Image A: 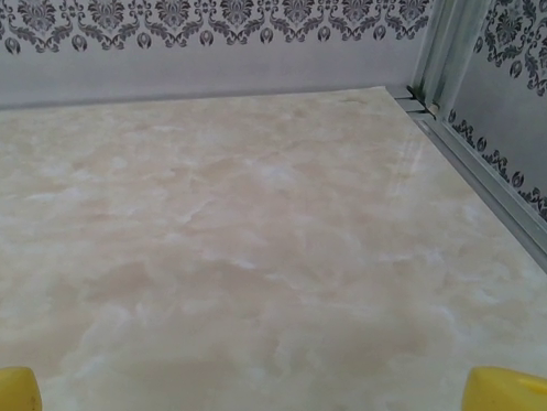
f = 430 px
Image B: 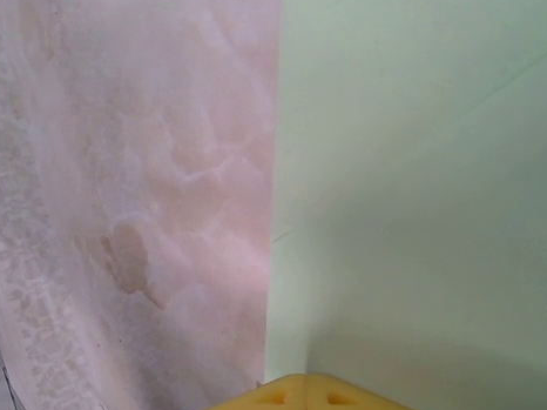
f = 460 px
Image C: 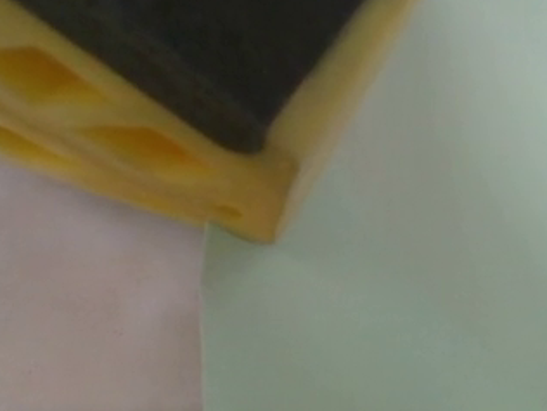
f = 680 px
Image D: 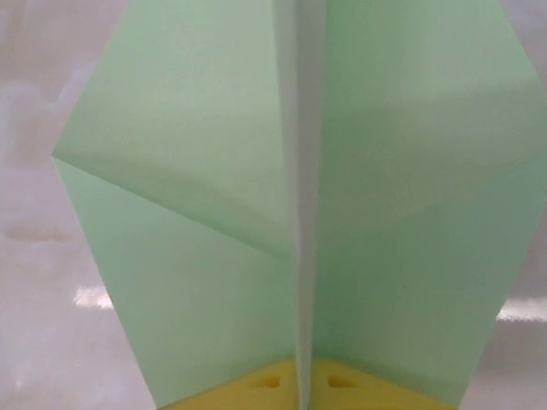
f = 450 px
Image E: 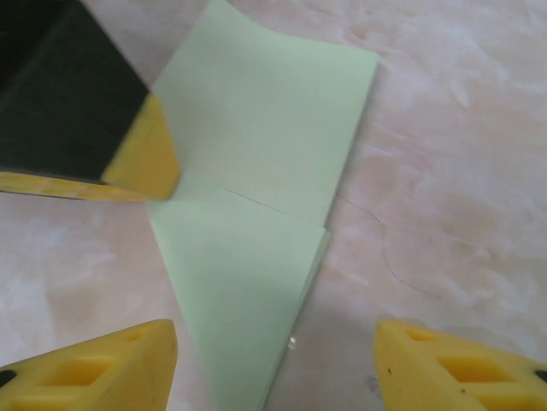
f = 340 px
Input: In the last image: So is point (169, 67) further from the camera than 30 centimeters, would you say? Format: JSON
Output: {"answer": false}
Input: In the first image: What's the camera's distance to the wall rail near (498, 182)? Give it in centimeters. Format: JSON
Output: {"answer_cm": 41.9}
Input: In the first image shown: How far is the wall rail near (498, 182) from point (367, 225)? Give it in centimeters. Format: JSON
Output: {"answer_cm": 18.8}
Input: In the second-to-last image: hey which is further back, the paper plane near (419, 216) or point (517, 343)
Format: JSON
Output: {"answer": "point (517, 343)"}
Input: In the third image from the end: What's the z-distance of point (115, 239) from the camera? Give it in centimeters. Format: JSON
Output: {"answer_cm": 11.1}
